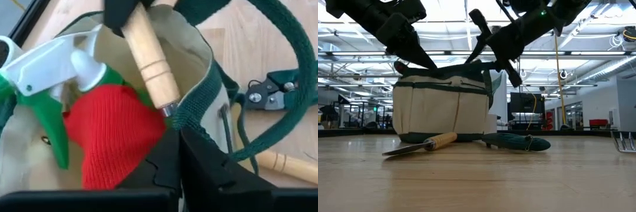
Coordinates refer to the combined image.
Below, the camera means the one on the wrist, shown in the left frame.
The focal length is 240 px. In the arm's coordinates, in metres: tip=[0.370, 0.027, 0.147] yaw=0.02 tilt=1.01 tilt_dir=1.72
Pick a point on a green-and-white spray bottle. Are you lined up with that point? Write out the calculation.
Green-and-white spray bottle: pixel (53, 84)
Going straight down, the gripper lands at: (196, 208)
Offset right in the image ≈ -0.073 m
Offset up in the image ≈ 0.043 m
Image right, in the arm's axes = (cos(yaw), sin(yaw)) = (cos(0.02), sin(0.02)) = (1.000, 0.020)
Image up, in the arm's axes = (-sin(yaw), cos(yaw)) = (-0.020, 1.000)
Move = offset right * image right + offset up * image up = -0.073 * (1.000, 0.020) + 0.043 * (-0.020, 1.000) = (-0.074, 0.042) m
New position = tip + move = (0.370, 0.027) + (-0.074, 0.042) = (0.296, 0.069) m
Distance to move = sqrt((-0.074)^2 + 0.042^2) = 0.085 m
Lined up (within 0.02 m)? 0.085 >= 0.02, so no
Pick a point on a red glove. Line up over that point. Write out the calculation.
Red glove: pixel (116, 132)
Going straight down, the gripper lands at: (196, 208)
Offset right in the image ≈ -0.031 m
Offset up in the image ≈ 0.009 m
Image right, in the arm's axes = (cos(yaw), sin(yaw)) = (cos(0.02), sin(0.02)) = (1.000, 0.020)
Image up, in the arm's axes = (-sin(yaw), cos(yaw)) = (-0.020, 1.000)
Move = offset right * image right + offset up * image up = -0.031 * (1.000, 0.020) + 0.009 * (-0.020, 1.000) = (-0.031, 0.008) m
New position = tip + move = (0.370, 0.027) + (-0.031, 0.008) = (0.339, 0.035) m
Distance to move = sqrt((-0.031)^2 + 0.008^2) = 0.032 m
Lined up to begin with (within 0.02 m)? 0.032 >= 0.02, so no
